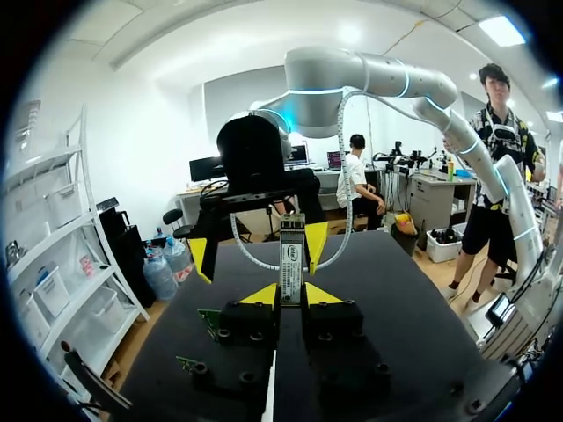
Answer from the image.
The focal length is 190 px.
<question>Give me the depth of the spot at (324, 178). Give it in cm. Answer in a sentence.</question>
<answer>I'd estimate 264.9 cm.</answer>
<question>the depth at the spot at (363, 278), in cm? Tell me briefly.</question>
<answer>42.4 cm from the camera.</answer>
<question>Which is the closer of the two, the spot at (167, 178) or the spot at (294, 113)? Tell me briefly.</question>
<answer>The spot at (294, 113).</answer>
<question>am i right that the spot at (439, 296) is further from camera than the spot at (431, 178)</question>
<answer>no</answer>
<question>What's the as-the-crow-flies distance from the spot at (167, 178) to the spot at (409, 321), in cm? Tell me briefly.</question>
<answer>About 284.9 cm apart.</answer>
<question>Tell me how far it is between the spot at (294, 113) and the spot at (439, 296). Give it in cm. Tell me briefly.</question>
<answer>approx 49.9 cm</answer>
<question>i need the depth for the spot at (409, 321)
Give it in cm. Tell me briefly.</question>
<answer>Around 26.6 cm.</answer>
